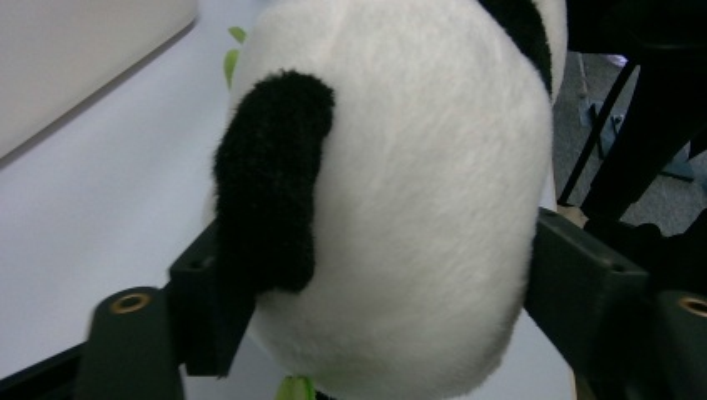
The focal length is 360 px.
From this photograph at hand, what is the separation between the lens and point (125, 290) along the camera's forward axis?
2.67 inches

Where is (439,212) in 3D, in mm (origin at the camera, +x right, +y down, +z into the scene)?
(20, 3, 84)

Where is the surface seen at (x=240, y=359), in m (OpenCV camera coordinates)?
(-0.052, 0.074, 0.167)

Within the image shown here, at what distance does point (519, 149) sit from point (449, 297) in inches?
1.58

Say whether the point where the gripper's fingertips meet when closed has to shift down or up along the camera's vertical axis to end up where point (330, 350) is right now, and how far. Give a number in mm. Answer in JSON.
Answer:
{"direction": "down", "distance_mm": 25}

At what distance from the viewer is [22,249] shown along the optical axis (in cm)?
19.0

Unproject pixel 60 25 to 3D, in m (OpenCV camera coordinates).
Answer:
(-0.174, -0.104, 0.214)

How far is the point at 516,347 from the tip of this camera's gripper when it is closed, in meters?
0.117

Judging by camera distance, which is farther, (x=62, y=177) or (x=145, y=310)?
(x=62, y=177)

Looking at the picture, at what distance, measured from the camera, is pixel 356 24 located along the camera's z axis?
0.267 ft

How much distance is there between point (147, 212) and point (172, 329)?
17.2cm

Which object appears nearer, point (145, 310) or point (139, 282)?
point (145, 310)

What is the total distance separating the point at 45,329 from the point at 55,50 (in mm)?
162

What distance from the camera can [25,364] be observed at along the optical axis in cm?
16.0

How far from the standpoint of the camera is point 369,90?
0.080 meters

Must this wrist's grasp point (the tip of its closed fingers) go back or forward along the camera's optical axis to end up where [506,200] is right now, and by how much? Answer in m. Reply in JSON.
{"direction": "back", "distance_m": 0.025}

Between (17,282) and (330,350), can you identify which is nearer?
(330,350)

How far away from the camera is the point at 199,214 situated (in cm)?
21.0

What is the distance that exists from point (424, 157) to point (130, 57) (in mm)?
276

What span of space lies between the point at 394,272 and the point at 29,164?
259 millimetres

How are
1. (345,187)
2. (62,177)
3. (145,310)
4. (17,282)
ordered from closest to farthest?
1. (145,310)
2. (345,187)
3. (17,282)
4. (62,177)

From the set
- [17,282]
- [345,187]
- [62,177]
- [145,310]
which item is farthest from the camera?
[62,177]

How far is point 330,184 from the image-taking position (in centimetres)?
8.2

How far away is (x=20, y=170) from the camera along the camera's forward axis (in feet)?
0.716

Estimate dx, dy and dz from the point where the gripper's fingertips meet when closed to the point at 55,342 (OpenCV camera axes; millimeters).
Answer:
(-147, 58, 52)

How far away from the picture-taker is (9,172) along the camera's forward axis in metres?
0.217

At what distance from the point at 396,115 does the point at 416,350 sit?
5.0 cm
